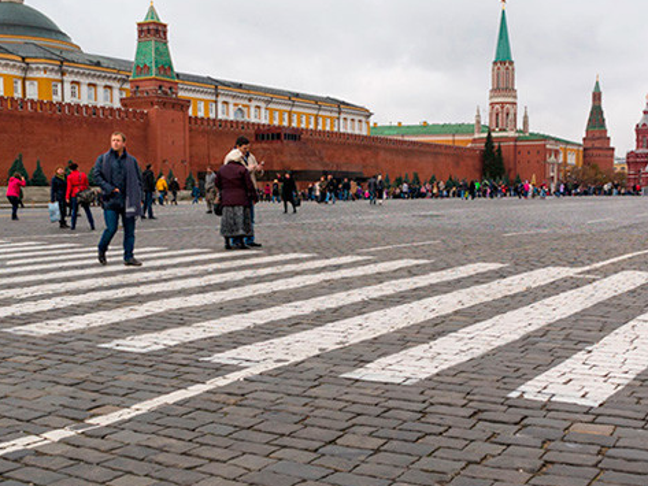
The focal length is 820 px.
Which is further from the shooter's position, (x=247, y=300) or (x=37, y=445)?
(x=247, y=300)

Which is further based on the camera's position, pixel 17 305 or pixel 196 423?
pixel 17 305

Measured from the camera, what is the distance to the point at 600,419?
401 centimetres

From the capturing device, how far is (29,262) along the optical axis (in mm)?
10755

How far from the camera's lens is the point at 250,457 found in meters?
3.49

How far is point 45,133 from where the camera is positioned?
43908 millimetres

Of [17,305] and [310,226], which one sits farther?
[310,226]

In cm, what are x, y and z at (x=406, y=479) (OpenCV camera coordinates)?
(33, 95, 325)

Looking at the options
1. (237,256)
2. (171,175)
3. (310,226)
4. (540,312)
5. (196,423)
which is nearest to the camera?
(196,423)

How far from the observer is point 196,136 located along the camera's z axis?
5313 centimetres

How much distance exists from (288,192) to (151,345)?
20555 millimetres

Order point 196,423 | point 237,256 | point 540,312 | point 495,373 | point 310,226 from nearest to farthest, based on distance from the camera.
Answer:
1. point 196,423
2. point 495,373
3. point 540,312
4. point 237,256
5. point 310,226

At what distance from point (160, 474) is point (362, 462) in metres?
0.84

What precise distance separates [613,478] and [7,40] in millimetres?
72999

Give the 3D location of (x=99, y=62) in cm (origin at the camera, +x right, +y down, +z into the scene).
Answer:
(-1967, -1579, 7157)

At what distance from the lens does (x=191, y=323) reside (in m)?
6.41

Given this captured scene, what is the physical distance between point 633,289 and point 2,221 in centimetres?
1802

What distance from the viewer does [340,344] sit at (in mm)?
5696

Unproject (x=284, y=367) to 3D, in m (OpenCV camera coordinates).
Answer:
(-0.25, 0.77, 5.04)

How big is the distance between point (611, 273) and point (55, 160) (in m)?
39.3

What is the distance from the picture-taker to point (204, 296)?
7.79m

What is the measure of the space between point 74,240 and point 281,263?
562cm

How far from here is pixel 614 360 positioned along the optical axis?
523cm
